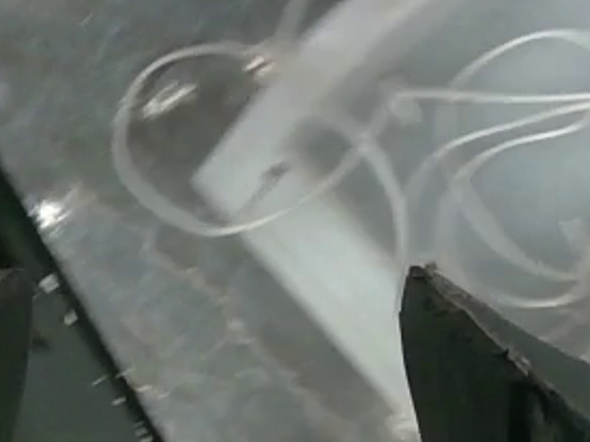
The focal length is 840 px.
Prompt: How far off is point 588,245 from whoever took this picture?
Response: 23.9 centimeters

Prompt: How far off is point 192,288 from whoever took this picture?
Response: 24.5 centimeters

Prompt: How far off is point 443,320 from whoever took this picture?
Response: 12.9 centimeters

